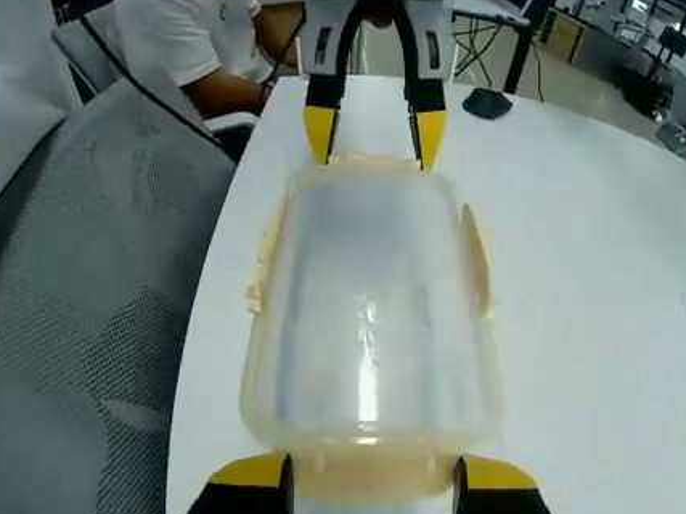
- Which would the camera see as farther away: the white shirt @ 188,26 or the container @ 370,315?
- The white shirt.
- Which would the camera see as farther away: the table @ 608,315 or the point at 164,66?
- The point at 164,66.
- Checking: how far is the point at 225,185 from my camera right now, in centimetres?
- 38.6 cm.
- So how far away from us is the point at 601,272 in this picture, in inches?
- 11.8 in.
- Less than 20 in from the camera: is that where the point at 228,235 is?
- Yes.
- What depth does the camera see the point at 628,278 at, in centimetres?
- 29.6 cm.
